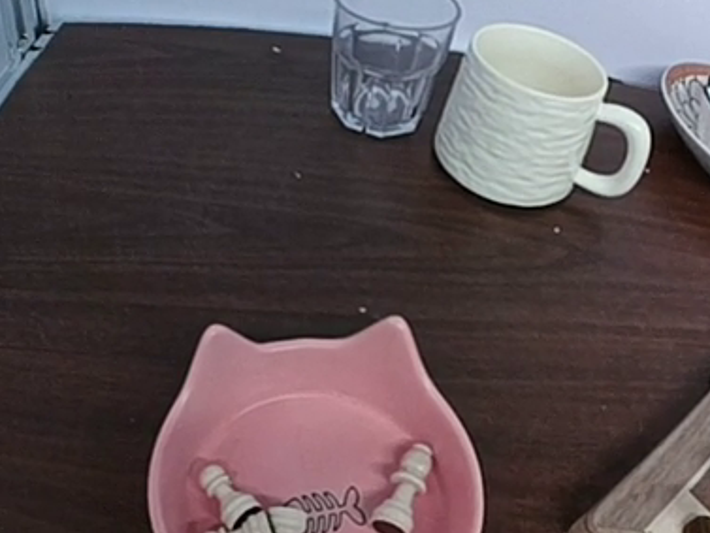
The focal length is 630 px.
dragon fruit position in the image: Not visible
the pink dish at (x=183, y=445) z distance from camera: 24.3cm
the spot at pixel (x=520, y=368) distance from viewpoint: 31.7cm
